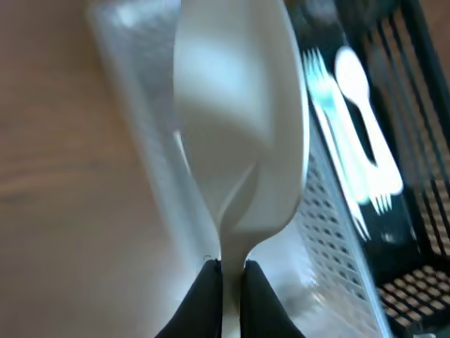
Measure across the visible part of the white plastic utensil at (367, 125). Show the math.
True size ~ 18.1 cm
Edges: (345, 46), (391, 207)
Apparent size = sqrt((391 - 345)**2 + (207 - 46)**2) = 167 px
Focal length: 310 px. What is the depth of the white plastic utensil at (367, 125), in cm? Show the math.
Depth = focal length * true size / apparent size = 310 * 18.1 / 167 = 33.6 cm
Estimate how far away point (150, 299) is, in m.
0.298
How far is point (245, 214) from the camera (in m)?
0.090
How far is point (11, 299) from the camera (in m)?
0.279
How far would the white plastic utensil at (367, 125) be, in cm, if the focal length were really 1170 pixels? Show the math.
Depth = focal length * true size / apparent size = 1170 * 18.1 / 167 = 126.8 cm
